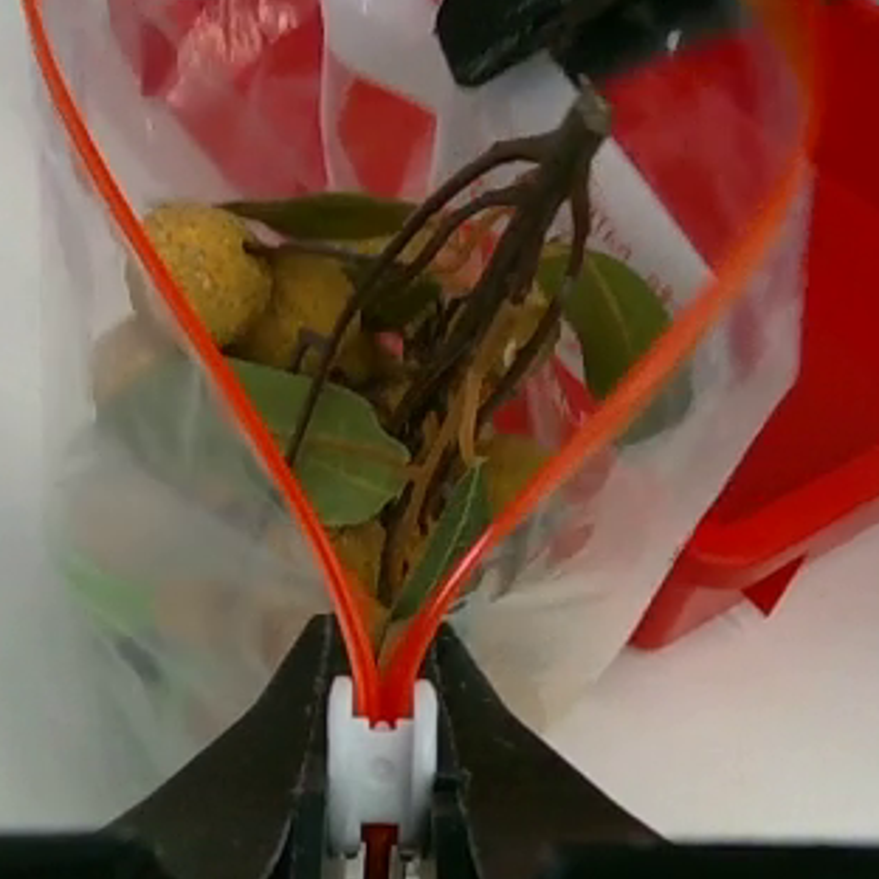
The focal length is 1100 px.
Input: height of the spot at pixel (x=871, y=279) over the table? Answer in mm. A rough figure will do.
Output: Its height is 0mm.
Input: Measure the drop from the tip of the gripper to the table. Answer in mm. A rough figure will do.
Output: The tips are 170mm up.
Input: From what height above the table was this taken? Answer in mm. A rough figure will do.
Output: It's 299mm up.
